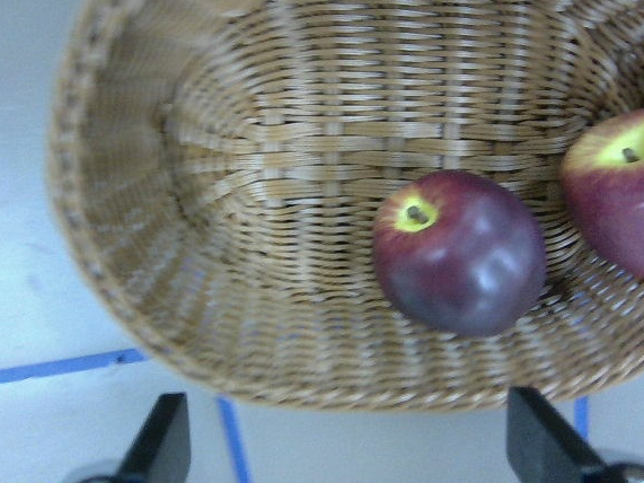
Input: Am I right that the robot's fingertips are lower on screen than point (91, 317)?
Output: yes
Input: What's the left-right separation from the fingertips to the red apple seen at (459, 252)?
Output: right 0.057 m
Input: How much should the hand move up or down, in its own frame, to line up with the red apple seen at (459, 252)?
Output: up 0.032 m
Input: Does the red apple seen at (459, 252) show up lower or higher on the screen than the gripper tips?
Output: higher
